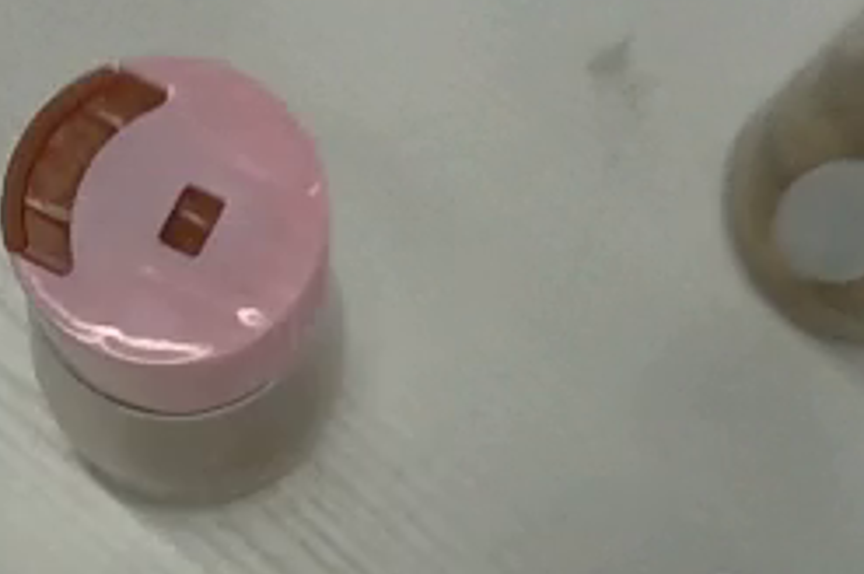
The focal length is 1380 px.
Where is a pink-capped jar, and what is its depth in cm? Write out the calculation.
Location: (166, 225)
Opposite edges: (26, 294), (326, 265)
Apparent size = √((326 - 26)² + (294 - 265)²) = 301 px
Real size ≈ 4.1 cm
Depth = focal length · real size / apparent size = 1380 · 4.1 / 301 = 18.8 cm
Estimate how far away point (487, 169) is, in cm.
30.5
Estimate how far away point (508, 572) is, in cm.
29.1
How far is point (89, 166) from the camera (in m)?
0.191
